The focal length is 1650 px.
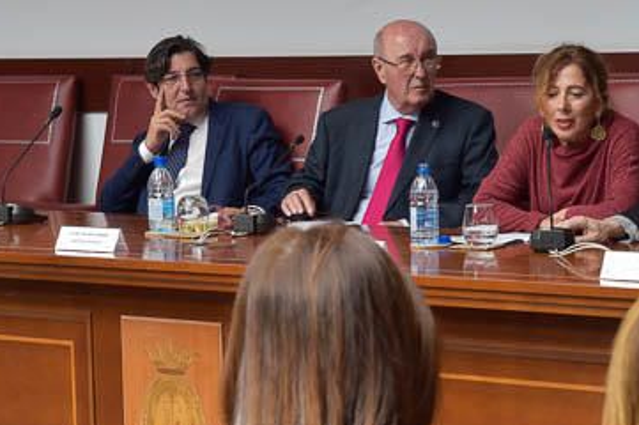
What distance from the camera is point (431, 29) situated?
5588 millimetres

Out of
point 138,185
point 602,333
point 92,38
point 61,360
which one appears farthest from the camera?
point 92,38

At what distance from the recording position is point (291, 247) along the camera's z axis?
5.04 ft

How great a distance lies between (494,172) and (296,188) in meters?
0.77

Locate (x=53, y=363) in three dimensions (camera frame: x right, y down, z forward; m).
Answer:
(-0.59, 0.34, 3.71)

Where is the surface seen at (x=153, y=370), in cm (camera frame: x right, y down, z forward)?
(-36, 34, 355)

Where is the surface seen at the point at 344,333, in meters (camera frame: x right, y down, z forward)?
(0.02, 0.11, 1.48)

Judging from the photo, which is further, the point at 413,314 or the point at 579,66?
the point at 579,66

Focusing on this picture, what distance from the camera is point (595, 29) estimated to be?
209 inches

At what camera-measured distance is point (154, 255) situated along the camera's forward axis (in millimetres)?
3549

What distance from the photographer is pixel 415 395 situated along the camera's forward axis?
152 cm

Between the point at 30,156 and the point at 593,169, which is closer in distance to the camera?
the point at 593,169

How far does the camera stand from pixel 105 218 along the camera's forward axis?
178 inches

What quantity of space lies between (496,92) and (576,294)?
86.1 inches

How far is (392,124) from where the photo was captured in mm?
4804

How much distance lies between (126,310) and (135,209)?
1601mm

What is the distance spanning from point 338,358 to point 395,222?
303 cm

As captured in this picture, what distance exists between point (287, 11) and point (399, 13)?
17.6 inches

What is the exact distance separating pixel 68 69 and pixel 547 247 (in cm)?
315

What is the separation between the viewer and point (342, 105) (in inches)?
196

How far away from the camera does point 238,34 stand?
5.96 metres

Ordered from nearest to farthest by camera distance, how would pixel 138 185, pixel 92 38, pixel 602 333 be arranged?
pixel 602 333 → pixel 138 185 → pixel 92 38

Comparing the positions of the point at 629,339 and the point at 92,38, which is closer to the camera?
the point at 629,339
